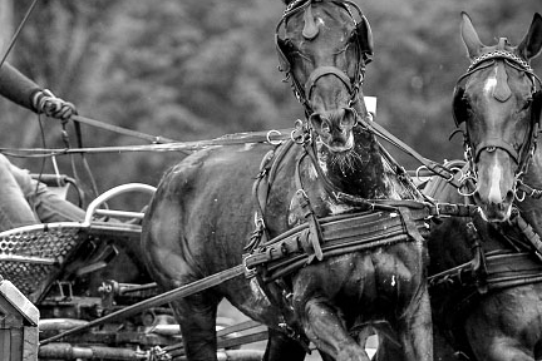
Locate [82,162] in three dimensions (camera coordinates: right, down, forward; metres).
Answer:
(-1.17, -0.11, 18.46)

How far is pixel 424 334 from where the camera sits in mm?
13154

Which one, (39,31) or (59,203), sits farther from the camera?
(39,31)

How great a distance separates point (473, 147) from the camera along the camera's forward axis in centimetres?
1333

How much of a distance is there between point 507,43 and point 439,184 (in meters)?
1.06

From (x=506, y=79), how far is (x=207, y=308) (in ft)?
9.07

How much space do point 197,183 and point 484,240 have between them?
221 cm

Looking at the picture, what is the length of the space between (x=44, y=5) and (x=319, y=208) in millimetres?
35542

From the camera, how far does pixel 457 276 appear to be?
14.0 metres

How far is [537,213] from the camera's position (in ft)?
45.6

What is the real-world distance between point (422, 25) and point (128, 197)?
9134mm

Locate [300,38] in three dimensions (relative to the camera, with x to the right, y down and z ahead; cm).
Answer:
(13, -61, 1283)

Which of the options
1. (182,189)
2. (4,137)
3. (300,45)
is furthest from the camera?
(4,137)

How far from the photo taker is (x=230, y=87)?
52.7 m

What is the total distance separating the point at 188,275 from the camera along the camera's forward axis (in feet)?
50.7

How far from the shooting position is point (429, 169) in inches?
582

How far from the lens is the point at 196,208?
50.6ft

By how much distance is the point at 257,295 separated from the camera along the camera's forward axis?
14.6m

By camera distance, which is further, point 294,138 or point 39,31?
point 39,31

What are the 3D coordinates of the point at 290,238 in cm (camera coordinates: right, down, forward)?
(9, 26, 1328)

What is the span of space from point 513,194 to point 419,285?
0.58 meters

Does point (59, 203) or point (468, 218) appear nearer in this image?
point (468, 218)

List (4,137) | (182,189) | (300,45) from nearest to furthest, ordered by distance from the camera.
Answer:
(300,45) < (182,189) < (4,137)
